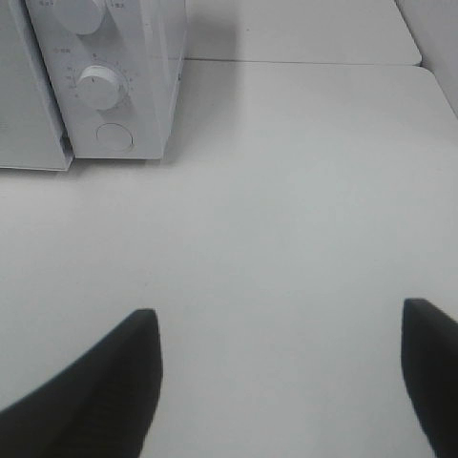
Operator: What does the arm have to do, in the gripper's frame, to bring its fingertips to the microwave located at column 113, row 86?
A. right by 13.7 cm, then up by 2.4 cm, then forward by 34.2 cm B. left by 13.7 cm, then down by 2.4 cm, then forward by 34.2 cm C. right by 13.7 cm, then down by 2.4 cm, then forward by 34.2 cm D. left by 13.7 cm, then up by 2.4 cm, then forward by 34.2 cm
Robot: D
